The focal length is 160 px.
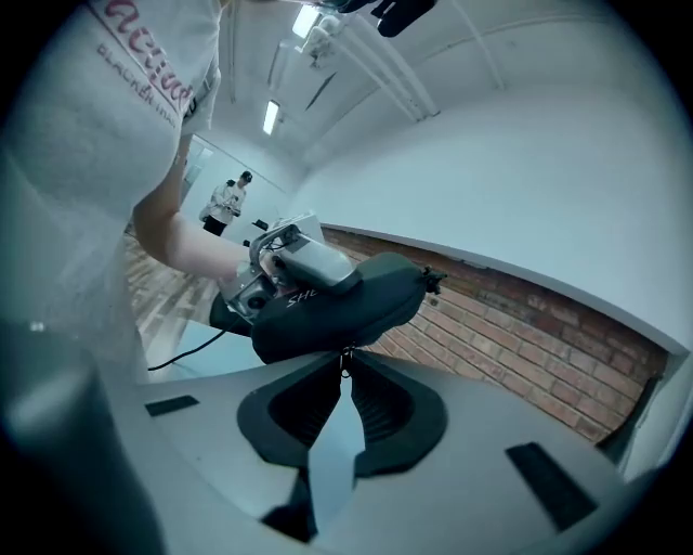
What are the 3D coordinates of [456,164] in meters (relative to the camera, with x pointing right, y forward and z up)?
(0.626, 0.726, 0.609)

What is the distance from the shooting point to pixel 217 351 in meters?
0.417

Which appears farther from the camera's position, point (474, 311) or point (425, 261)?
point (425, 261)

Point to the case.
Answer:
(347, 305)

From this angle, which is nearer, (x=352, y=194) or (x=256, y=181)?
(x=352, y=194)

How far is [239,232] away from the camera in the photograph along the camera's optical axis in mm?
2911

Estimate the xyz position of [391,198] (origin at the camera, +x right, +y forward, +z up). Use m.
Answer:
(0.301, 1.009, 0.480)

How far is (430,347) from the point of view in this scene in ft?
2.067

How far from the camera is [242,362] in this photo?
0.437 m

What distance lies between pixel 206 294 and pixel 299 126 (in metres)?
3.196

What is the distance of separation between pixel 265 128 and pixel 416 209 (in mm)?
3620

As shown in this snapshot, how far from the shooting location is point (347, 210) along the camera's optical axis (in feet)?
4.389

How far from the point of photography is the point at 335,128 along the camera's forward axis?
2175mm

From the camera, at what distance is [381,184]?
1148 mm

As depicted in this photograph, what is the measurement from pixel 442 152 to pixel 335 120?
220.7 centimetres

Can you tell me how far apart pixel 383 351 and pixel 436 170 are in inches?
42.22

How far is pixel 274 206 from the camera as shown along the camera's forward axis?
3.114 meters

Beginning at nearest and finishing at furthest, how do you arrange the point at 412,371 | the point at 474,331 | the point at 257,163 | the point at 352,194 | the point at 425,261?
the point at 412,371
the point at 474,331
the point at 425,261
the point at 352,194
the point at 257,163
